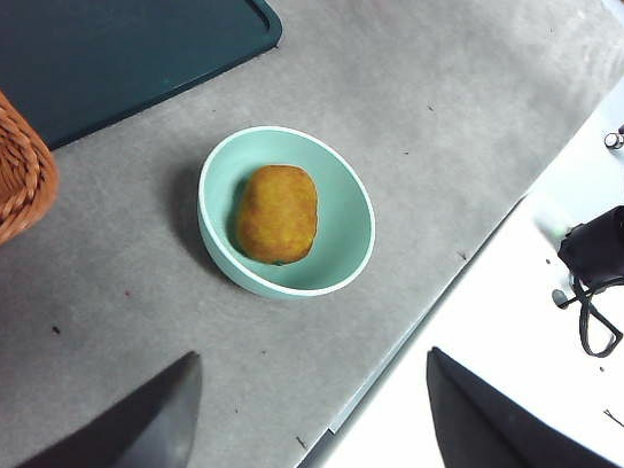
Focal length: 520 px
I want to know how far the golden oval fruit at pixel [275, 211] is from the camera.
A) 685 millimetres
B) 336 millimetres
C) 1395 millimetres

B

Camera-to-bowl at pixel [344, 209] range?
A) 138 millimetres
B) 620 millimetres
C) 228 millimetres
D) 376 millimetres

D

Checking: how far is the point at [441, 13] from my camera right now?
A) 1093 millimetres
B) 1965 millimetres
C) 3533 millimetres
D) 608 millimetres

D

